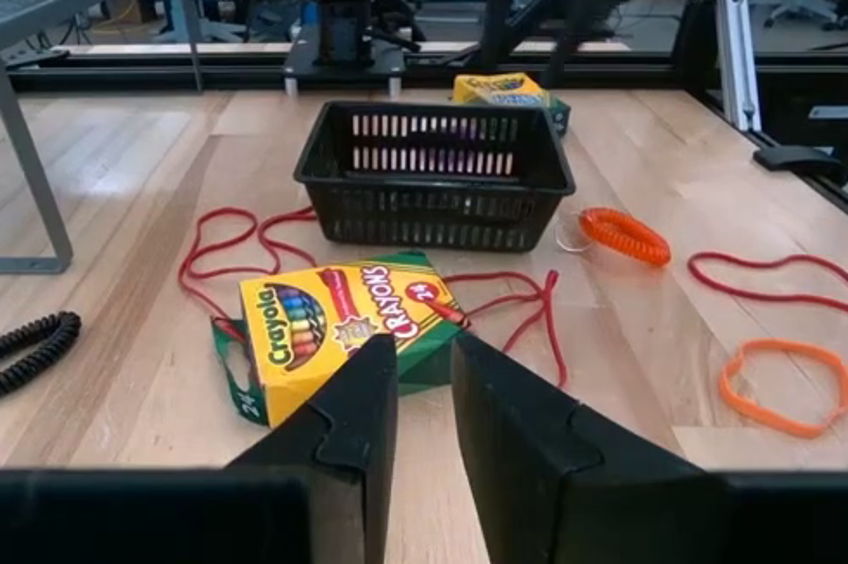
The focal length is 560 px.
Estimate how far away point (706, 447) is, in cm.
22.9
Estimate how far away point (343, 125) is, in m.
0.395
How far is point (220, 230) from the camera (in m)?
0.368
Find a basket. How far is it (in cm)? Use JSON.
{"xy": [426, 201], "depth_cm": 31.5}
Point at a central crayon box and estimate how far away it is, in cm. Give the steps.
Location: (319, 310)
Edges: (252, 354), (461, 315)
Size in pixels = sqrt((461 - 252)**2 + (354 - 315)**2) = 213 px
True size ~ 9.5 cm
Depth = focal length * true size / size in pixels = 560 * 9.5 / 213 = 25.0 cm
